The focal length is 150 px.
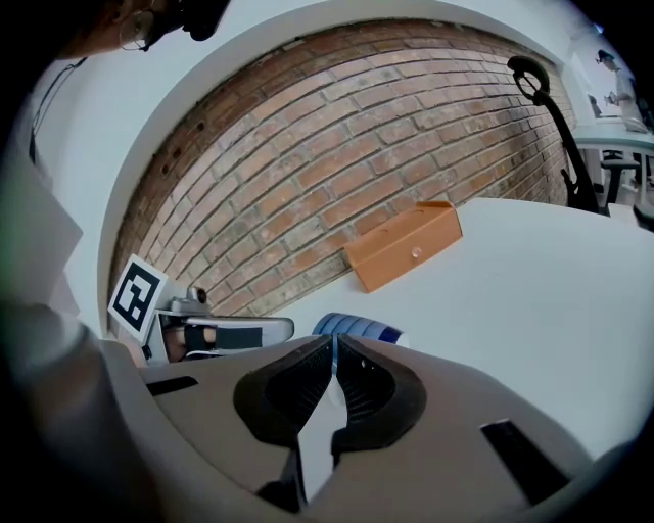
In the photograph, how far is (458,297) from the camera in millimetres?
177

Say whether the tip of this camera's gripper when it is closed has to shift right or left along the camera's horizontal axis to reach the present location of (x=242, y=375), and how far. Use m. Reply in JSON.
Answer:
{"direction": "left", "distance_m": 0.032}

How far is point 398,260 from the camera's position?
0.279 meters

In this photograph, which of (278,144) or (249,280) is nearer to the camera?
(278,144)

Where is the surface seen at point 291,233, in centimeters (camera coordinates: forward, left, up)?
(40.1, 10.9, 6.9)

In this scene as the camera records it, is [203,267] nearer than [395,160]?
No

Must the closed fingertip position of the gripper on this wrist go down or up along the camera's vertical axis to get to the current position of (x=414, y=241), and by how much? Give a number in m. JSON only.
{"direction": "up", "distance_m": 0.086}

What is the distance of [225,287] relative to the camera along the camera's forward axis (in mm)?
451

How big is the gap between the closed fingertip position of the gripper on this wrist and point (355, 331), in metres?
0.053

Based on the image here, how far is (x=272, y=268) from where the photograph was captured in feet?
1.418

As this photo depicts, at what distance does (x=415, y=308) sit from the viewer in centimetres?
21.0

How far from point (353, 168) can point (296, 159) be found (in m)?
0.142

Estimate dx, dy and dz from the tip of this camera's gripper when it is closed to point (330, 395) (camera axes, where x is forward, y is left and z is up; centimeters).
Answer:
(5.2, -0.4, -12.1)

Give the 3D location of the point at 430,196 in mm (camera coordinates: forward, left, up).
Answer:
(375, -276, 177)

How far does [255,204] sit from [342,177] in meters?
0.238

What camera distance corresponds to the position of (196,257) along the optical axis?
16.34 inches

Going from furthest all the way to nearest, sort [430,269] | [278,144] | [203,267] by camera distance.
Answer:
[203,267] > [278,144] > [430,269]

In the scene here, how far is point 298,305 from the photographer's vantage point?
43.3cm

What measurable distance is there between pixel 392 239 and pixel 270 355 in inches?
11.02

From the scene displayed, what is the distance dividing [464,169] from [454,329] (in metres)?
0.484

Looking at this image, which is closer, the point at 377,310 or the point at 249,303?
the point at 377,310

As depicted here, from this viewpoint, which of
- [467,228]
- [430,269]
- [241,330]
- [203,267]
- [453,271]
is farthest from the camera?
[203,267]

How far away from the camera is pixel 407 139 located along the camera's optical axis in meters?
0.325

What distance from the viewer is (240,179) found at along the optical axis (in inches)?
13.75

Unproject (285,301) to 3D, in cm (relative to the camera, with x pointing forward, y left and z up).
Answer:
(47.0, 15.0, -13.6)

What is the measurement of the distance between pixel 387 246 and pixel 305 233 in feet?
0.728

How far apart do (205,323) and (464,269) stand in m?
0.341
